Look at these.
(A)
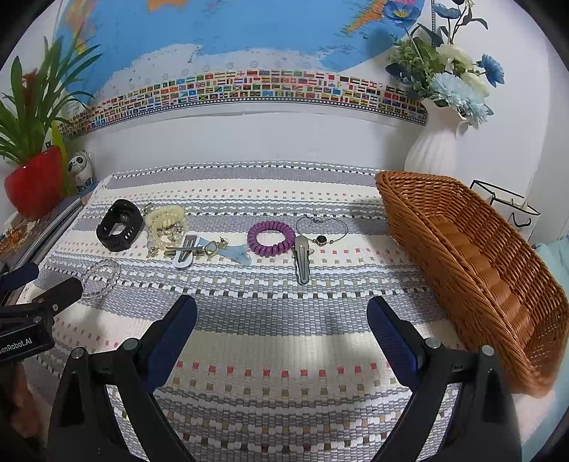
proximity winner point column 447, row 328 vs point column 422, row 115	point column 447, row 328
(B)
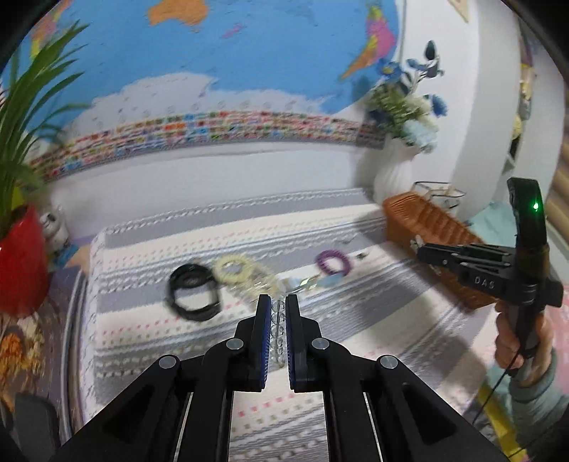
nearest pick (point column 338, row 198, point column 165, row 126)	point column 165, row 126
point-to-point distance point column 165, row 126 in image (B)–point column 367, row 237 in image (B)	40.5 cm
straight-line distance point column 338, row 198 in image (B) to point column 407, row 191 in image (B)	17.1 cm
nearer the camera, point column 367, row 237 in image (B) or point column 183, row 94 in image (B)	point column 183, row 94 in image (B)
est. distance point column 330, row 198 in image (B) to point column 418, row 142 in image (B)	23.5 cm
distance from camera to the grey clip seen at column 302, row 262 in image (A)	20.8 cm
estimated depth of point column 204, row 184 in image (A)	32.9 cm
